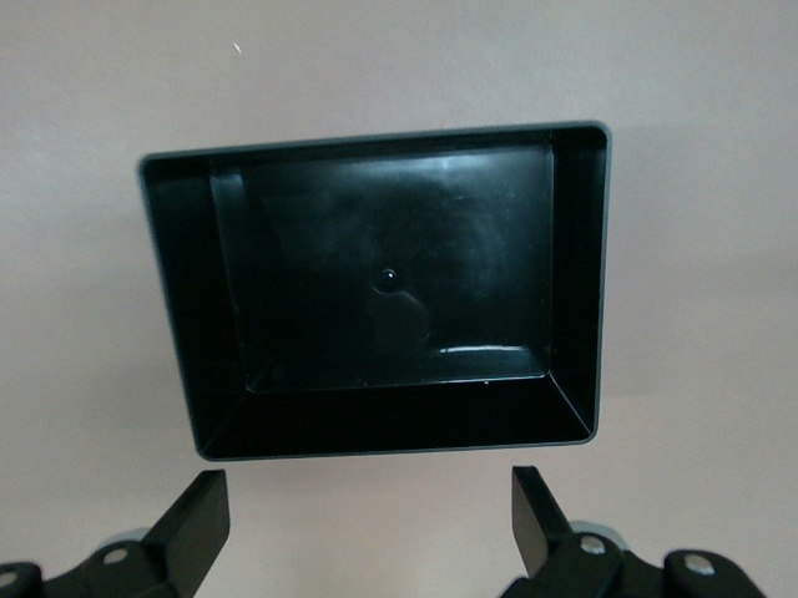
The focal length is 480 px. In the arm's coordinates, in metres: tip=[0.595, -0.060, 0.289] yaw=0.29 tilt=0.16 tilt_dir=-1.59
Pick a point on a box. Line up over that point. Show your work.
Box: pixel (389, 293)
Spot straight below the gripper: (402, 280)
Offset right in the image ≈ -0.013 m
Offset up in the image ≈ -0.012 m
Image right, in the arm's axes = (cos(yaw), sin(yaw)) = (cos(0.29), sin(0.29)) = (0.958, 0.286)
Image up, in the arm's axes = (-sin(yaw), cos(yaw)) = (-0.286, 0.958)
Move = offset right × image right + offset up × image up = -0.013 × (0.958, 0.286) + (-0.012) × (-0.286, 0.958) = (-0.009, -0.015) m
New position = tip + move = (0.595, -0.060) + (-0.009, -0.015) = (0.586, -0.075) m
Length of the move = √((-0.009)² + (-0.015)²) = 0.017 m
Already lined up (within 0.02 m)? 0.017 < 0.02, so yes
